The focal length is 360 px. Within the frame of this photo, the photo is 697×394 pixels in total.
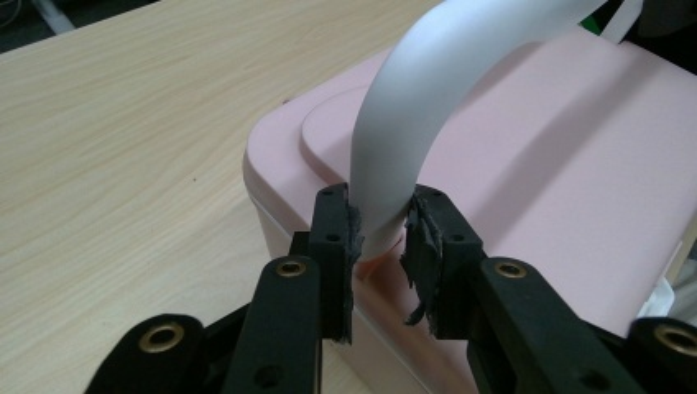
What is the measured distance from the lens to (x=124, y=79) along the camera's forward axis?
363mm

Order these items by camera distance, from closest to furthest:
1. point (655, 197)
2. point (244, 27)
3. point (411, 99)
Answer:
point (411, 99), point (655, 197), point (244, 27)

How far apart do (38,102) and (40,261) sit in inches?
6.82

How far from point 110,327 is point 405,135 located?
0.257 m

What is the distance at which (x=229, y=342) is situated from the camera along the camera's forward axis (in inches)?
2.64

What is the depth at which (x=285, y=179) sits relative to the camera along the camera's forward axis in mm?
160

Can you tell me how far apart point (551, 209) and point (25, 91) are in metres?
0.455

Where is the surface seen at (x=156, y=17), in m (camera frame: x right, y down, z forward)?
(-0.229, -0.216, 0.423)

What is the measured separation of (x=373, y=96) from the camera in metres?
0.079

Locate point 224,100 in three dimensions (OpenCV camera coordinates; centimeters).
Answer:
(-12.6, -9.8, 36.0)

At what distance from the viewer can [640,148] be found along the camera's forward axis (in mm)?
179

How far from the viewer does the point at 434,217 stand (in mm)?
85

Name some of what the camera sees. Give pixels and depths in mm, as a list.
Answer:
- handle (428, 91): 75 mm

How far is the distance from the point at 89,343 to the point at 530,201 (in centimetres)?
27.7

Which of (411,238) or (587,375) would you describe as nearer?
(587,375)

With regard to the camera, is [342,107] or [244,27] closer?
[342,107]

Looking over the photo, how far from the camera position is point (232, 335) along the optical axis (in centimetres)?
6.7

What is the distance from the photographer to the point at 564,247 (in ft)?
0.421
